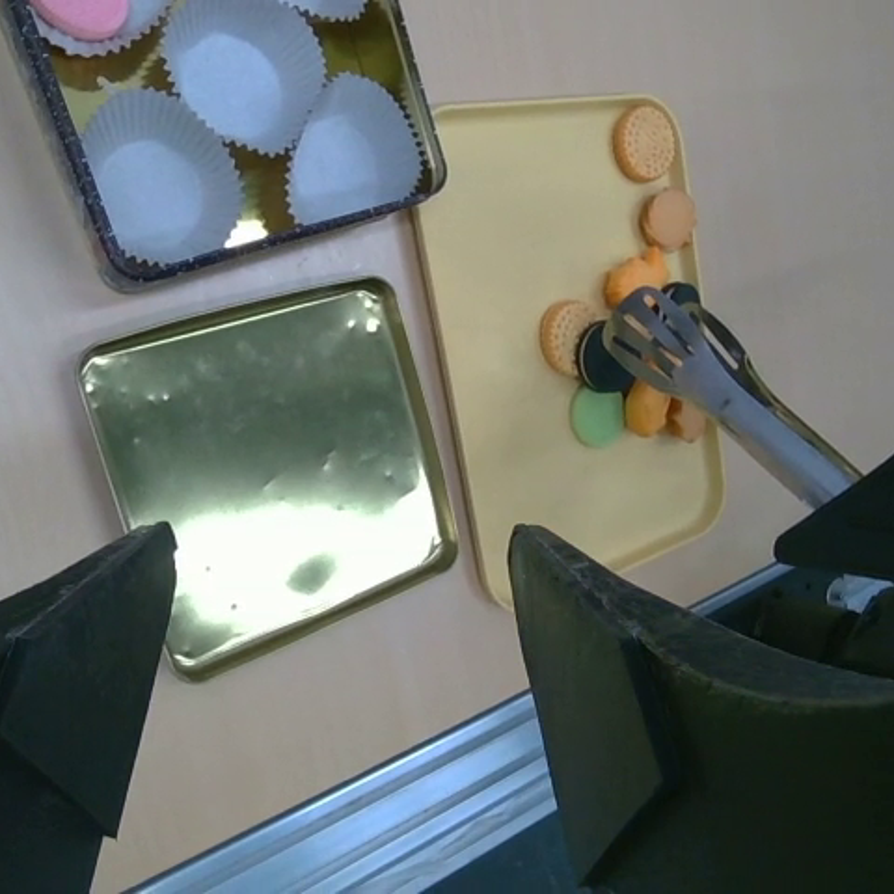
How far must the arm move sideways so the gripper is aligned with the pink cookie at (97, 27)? Left: 4.3in.
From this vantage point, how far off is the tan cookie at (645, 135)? Approx. 18.7in.
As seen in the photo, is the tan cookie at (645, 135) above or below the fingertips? Above.
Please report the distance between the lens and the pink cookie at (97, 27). Approx. 12.2in.
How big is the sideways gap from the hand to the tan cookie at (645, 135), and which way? Right: 7.4in.
